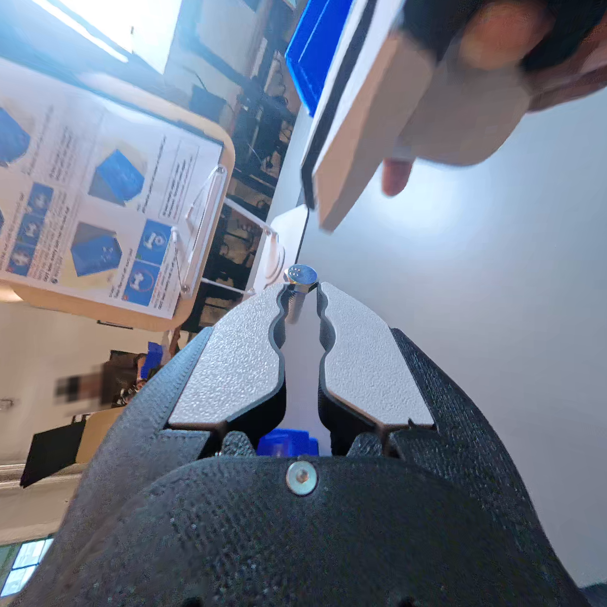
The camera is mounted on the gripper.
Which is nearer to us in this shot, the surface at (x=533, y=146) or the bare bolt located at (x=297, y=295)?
The bare bolt located at (x=297, y=295).

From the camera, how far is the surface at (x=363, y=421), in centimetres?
Estimated at 6.5 centimetres.

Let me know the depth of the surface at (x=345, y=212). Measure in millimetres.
The surface at (x=345, y=212) sits about 95 millimetres away.

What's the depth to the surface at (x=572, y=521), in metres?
Somewhere near 0.133 metres.

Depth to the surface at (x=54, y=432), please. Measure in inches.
56.2 inches.

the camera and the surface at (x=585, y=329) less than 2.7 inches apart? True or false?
False

